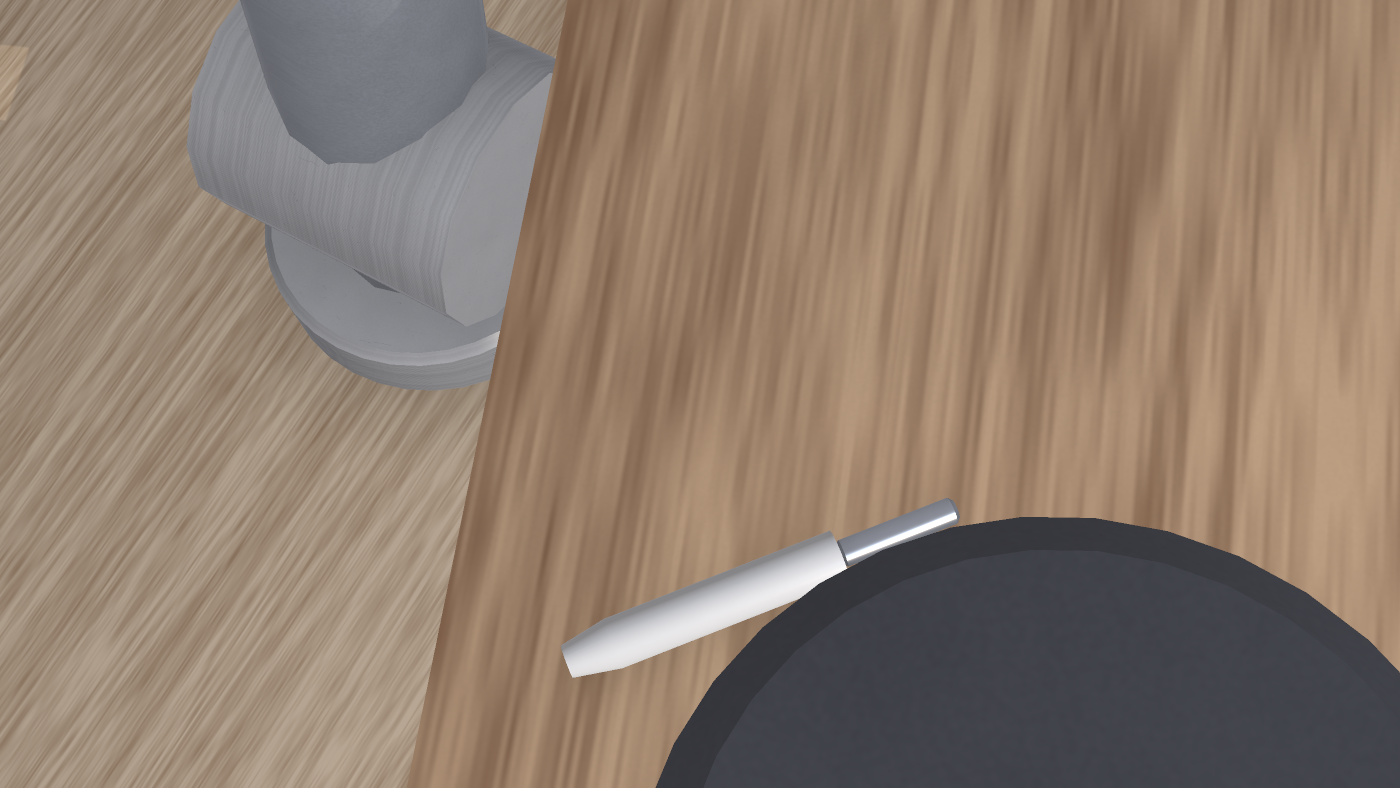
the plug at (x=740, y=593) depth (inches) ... 10.5
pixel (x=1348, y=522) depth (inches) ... 10.7
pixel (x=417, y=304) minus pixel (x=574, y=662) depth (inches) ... 20.7
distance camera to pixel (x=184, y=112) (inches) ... 34.6
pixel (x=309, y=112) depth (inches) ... 26.8
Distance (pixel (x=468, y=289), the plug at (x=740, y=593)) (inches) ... 19.0
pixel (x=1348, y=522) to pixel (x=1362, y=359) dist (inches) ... 1.0
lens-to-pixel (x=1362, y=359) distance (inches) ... 11.0
